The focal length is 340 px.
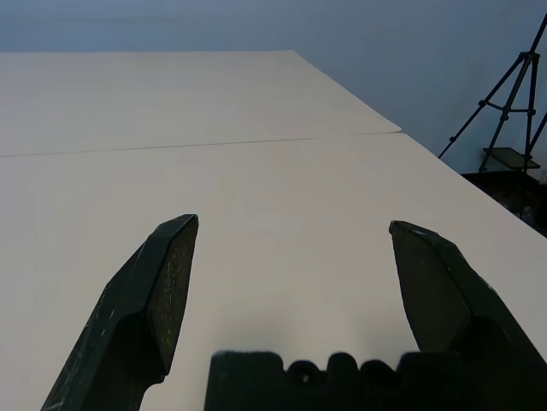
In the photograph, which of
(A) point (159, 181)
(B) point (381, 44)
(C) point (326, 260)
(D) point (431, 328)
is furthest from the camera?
(B) point (381, 44)

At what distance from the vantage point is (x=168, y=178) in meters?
0.325

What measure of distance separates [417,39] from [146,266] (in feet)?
4.831

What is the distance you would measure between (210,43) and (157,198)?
3.135 feet

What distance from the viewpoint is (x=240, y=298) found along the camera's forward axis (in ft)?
0.667

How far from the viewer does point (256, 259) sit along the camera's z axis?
23.1 cm

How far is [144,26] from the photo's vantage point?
1.024 metres

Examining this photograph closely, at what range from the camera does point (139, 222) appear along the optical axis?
268 millimetres

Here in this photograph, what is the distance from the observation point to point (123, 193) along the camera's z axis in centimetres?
30.5

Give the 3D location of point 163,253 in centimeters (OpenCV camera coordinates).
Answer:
(-2.7, 1.2, 8.7)

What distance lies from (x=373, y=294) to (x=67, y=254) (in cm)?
21.0

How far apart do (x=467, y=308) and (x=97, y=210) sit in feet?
0.924

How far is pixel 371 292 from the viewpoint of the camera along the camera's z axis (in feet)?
0.674

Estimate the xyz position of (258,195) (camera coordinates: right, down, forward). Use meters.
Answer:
(-0.009, -0.008, 0.299)

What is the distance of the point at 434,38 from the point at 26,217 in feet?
4.792

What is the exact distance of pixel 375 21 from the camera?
1.189 metres

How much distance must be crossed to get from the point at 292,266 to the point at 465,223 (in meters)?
0.147

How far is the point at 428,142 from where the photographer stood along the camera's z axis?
156.2cm

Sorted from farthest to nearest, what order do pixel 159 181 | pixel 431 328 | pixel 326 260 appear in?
pixel 159 181, pixel 326 260, pixel 431 328

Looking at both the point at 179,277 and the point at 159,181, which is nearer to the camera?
the point at 179,277

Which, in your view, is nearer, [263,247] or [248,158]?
[263,247]

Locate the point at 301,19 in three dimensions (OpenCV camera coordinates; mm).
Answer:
(109, -625, 1125)

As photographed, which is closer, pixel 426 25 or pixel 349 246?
pixel 349 246
